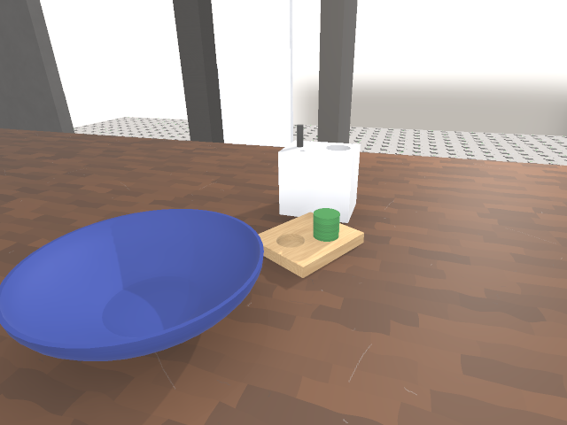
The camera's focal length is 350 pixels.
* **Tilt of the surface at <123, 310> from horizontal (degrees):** 0
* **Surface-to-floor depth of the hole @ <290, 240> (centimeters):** 0.7
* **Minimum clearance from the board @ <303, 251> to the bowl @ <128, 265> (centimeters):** 2.8
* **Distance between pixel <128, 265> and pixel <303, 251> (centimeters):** 13.2
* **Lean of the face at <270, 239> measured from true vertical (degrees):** 90
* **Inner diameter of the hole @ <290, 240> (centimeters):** 2.4
